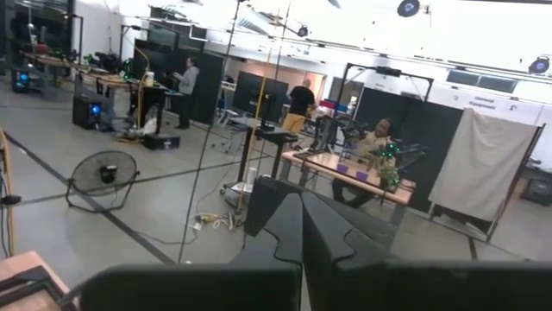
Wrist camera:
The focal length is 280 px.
Checking: how far is pixel (270, 98) from pixel (134, 26)? In cm, please. A rough figure will do.
=> 376cm
Q: distance between pixel (137, 51) and pixel (420, 25)? In cm, please. A rough figure will do.
=> 446cm
If you measured straight from pixel (181, 250) to pixel (393, 59) with a ruler, what would you get? In cm, please. A rough figure will do.
=> 404cm
Looking at this photo, is pixel (464, 98) or pixel (137, 51) farther from where the picture was taken?
=> pixel (137, 51)
Which is at a greater distance from the camera, pixel (270, 98) or pixel (393, 59)?
=> pixel (393, 59)
What's the depth to pixel (181, 250)? In cm, please. A rough figure will do.
=> 237cm
